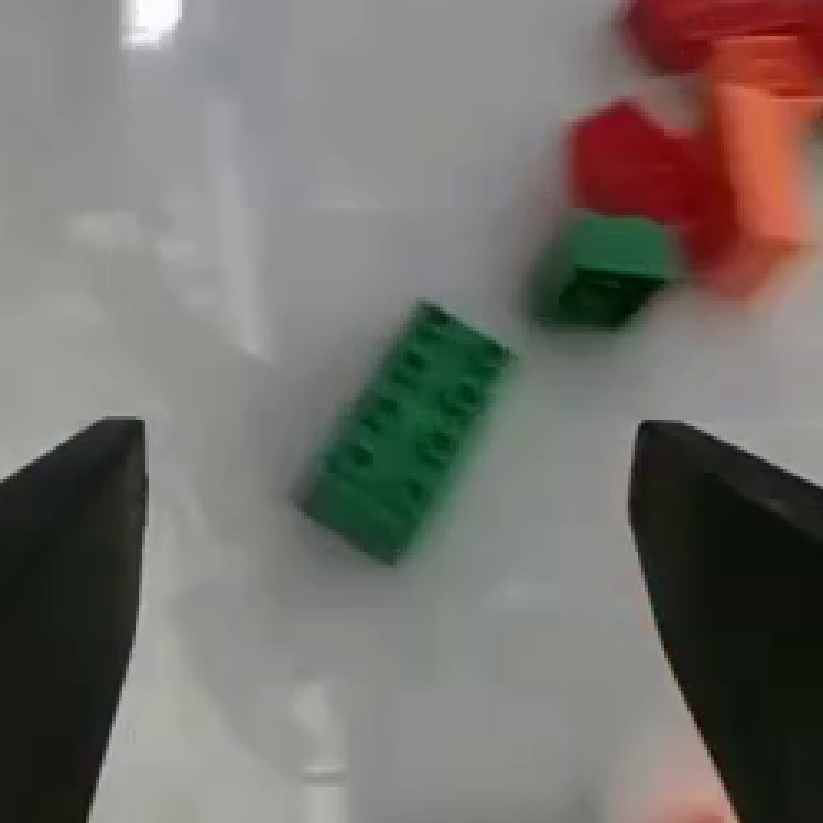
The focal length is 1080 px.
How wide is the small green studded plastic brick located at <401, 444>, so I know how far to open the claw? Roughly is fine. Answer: About 1 in
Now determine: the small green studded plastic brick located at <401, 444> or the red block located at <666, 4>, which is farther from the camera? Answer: The red block
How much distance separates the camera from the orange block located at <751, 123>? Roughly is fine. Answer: About 14 in
